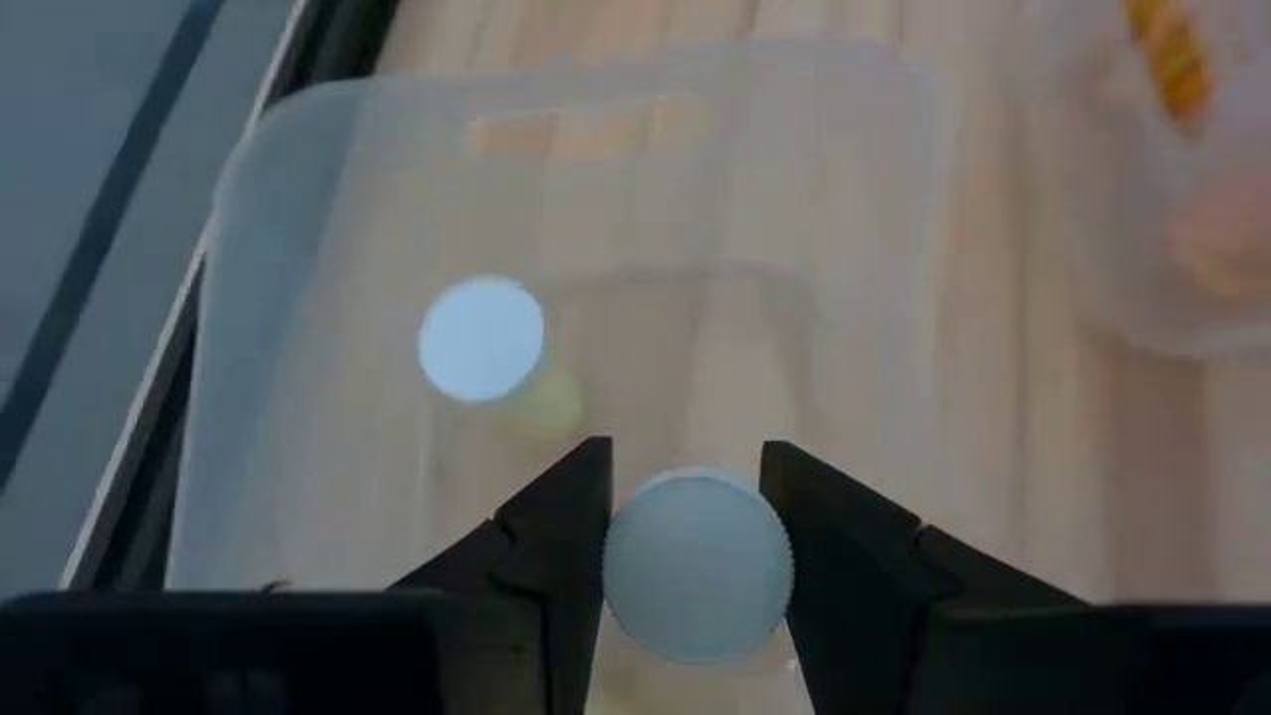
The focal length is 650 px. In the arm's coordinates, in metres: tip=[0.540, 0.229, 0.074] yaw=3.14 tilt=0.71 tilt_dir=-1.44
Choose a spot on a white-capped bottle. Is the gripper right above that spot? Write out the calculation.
White-capped bottle: at (694, 567)
Where the gripper would land: (699, 474)
Offset right in the picture ≈ -0.001 m
Offset up in the picture ≈ -0.016 m
Picture right, in the arm's axes = (cos(yaw), sin(yaw)) = (cos(3.14), sin(3.14)) = (-1.000, 0.002)
Picture up, in the arm's axes = (-sin(yaw), cos(yaw)) = (-0.002, -1.000)
Move = offset right * picture right + offset up * picture up = -0.001 * (-1.000, 0.002) + (-0.016) * (-0.002, -1.000) = (0.001, 0.016) m
Goal = tip + move = (0.540, 0.229) + (0.001, 0.016) = (0.541, 0.245) m
Length of the move = sqrt(0.001^2 + 0.016^2) = 0.016 m
Lined up (within 0.02 m)? 0.016 < 0.02, so yes
